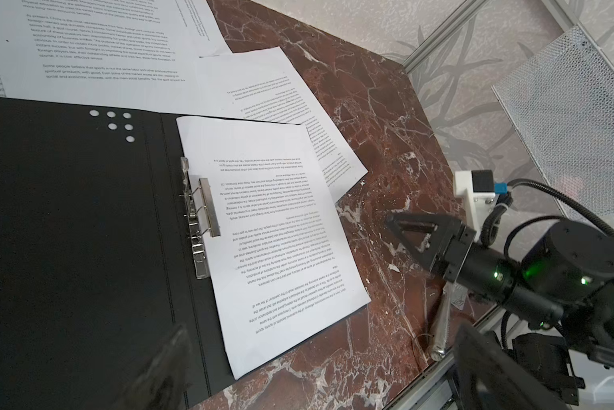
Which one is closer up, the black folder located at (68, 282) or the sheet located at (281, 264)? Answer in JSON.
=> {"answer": "black folder"}
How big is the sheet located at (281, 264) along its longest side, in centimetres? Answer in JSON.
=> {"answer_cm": 29.7}
